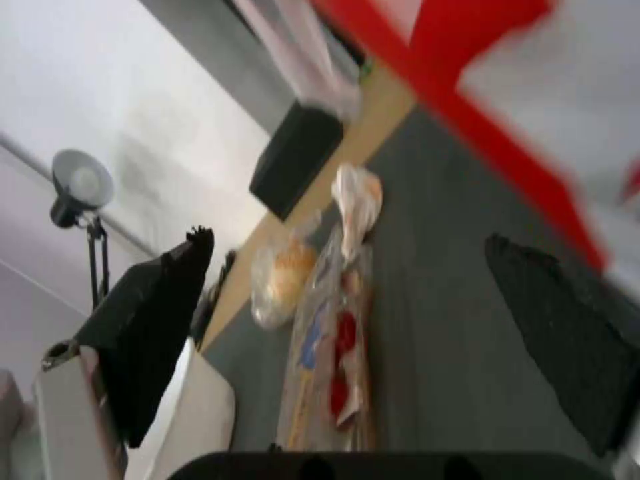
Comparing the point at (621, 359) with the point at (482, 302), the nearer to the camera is the point at (621, 359).
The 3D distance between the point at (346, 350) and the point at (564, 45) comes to 23 cm.
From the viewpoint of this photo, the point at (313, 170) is 66 cm away.
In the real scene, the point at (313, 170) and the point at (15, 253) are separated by 110 cm, point to point.
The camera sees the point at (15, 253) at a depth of 109 cm.
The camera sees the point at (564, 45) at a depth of 9 cm.
